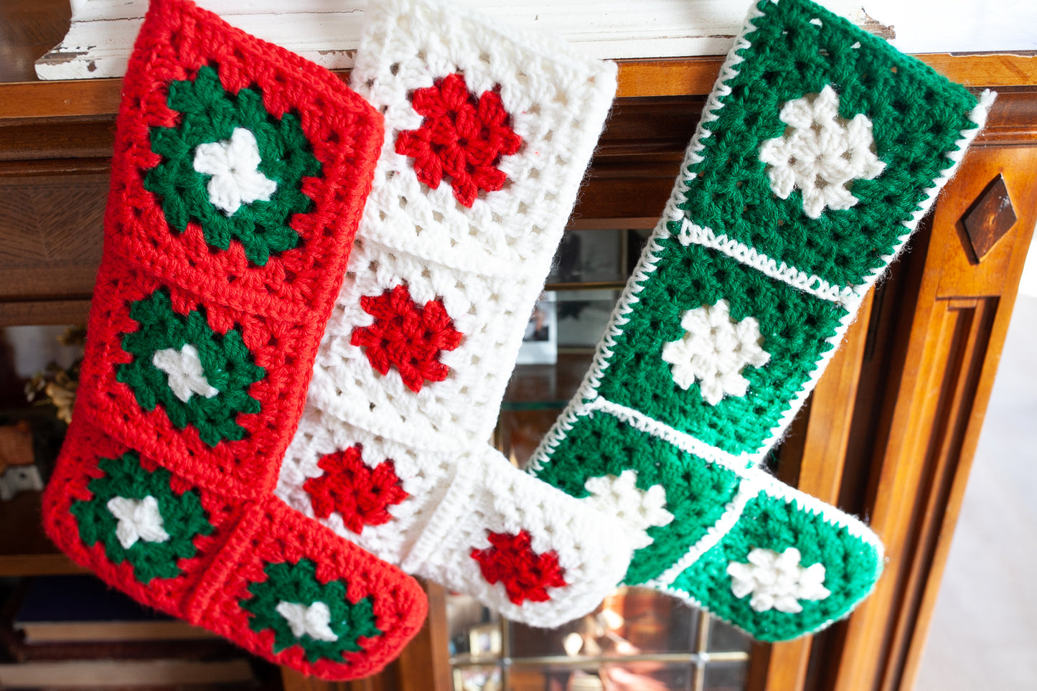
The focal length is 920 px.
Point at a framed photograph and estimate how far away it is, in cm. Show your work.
Location: (540, 333)
Edges: (534, 363), (551, 292)
Apparent span = √((551 - 534)² + (363 - 292)²) = 73 px
True span ≈ 6.3 cm
Depth = focal length · true span / apparent span = 920 · 6.3 / 73 = 79.4 cm
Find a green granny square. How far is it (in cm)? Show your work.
Location: (715, 341)
Edges: (608, 362), (834, 333)
Apparent span = √((834 - 608)² + (362 - 333)²) = 228 px
True span ≈ 15.4 cm
Depth = focal length · true span / apparent span = 920 · 15.4 / 228 = 62.1 cm
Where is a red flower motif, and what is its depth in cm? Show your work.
Location: (459, 138)
Edges: (435, 80), (481, 189)
Apparent span = √((481 - 435)² + (189 - 80)²) = 118 px
True span ≈ 7.3 cm
Depth = focal length · true span / apparent span = 920 · 7.3 / 118 = 56.9 cm
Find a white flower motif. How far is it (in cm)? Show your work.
Location: (820, 153)
Edges: (820, 214), (822, 90)
Apparent span = √((822 - 820)² + (214 - 90)²) = 124 px
True span ≈ 7.6 cm
Depth = focal length · true span / apparent span = 920 · 7.6 / 124 = 56.4 cm
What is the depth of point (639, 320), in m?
0.62
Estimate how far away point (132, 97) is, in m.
0.54
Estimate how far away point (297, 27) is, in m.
0.57
